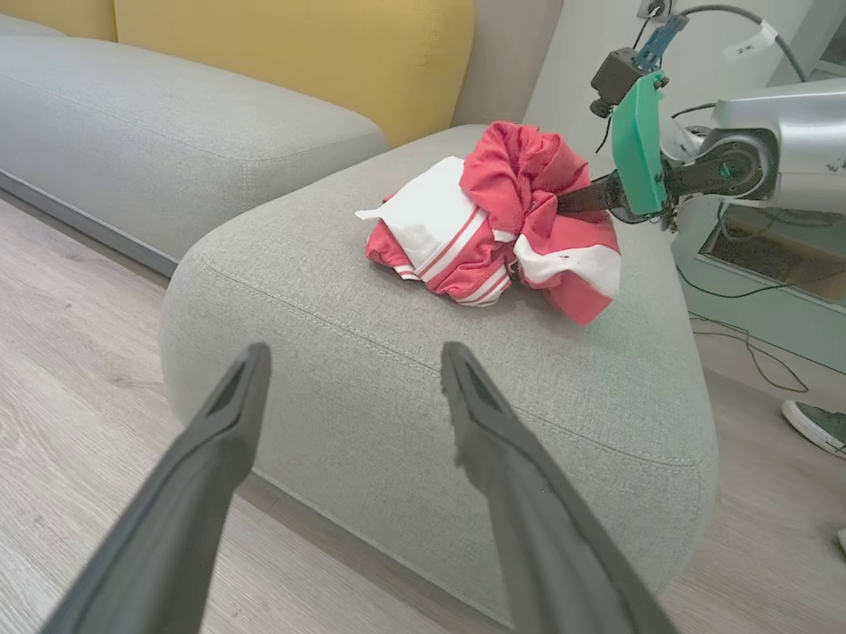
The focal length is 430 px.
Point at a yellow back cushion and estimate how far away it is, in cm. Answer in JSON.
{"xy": [299, 52], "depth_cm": 115.2}
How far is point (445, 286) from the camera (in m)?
0.384
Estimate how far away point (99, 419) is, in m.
0.638
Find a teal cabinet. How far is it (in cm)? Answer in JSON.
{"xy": [801, 309], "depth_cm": 114.7}
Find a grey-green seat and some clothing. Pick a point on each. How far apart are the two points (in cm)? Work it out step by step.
Grey-green seat: at (370, 335), depth: about 37.2 cm
Clothing: at (500, 230), depth: about 36.5 cm
Offset in the image plane: about 14.2 cm
Depth offset = 37.2 - 36.5 = 0.7 cm
Straight-line distance = sqrt(offset in the image plane^2 + depth offset^2) = sqrt(14.2^2 + 0.7^2) = 14.2 cm
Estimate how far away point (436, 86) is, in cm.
110.4
